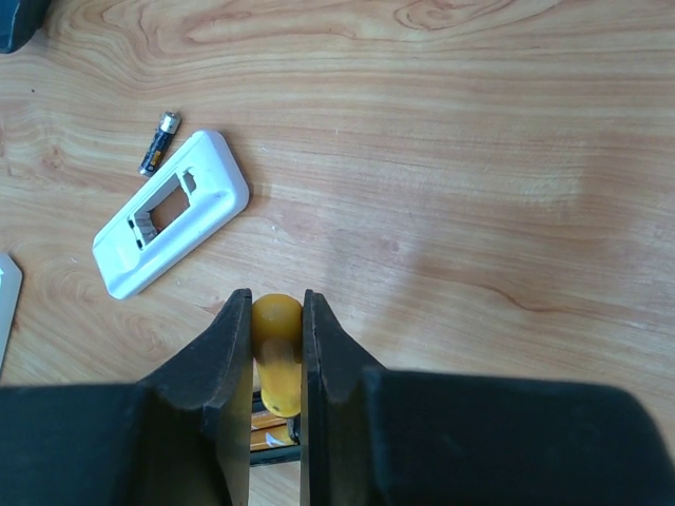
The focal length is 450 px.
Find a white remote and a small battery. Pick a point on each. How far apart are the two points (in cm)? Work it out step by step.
White remote: pixel (1, 274), depth ≈ 38.6 cm
Small battery: pixel (169, 123), depth ≈ 26.3 cm
Gap in the image plane ≈ 19.8 cm
Depth gap = 38.6 - 26.3 = 12.3 cm
Distance = √(gap in the image plane² + depth gap²) = √(19.8² + 12.3²) = 23.3 cm
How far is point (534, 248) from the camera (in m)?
0.17
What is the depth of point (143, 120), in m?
0.29
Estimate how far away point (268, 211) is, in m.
0.24
